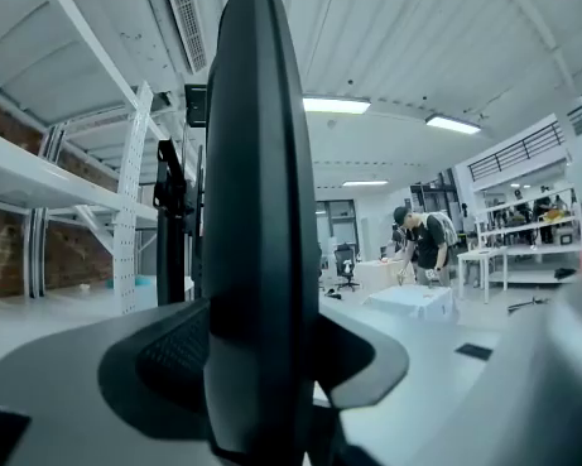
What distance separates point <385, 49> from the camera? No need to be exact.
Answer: About 131 centimeters.
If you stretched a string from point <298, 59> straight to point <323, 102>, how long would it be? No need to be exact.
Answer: Straight line: 49 centimeters.
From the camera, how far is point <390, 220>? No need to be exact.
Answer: The depth is 579 centimeters.
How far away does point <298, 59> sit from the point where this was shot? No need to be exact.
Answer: Roughly 138 centimeters.
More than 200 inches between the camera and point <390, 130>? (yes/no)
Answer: No.
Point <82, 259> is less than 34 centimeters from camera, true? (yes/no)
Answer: No.
